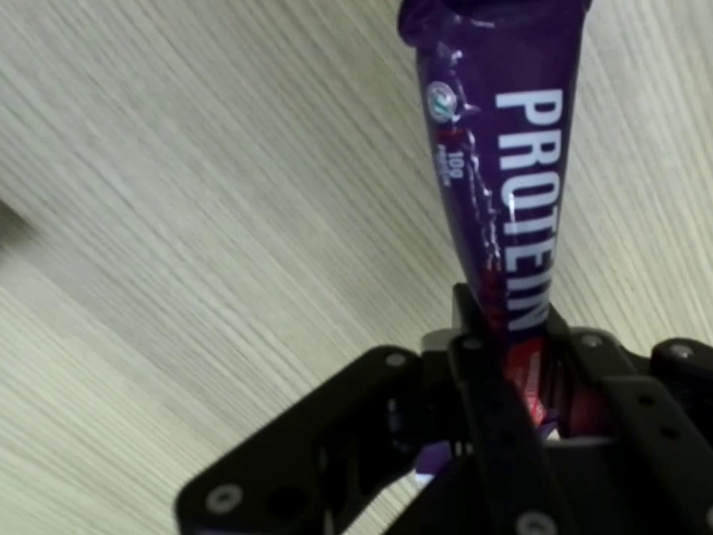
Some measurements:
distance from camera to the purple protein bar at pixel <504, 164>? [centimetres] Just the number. 10.5
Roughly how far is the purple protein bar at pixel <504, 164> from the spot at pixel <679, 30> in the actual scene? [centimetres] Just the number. 10.8
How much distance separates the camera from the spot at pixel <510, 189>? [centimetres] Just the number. 10.8
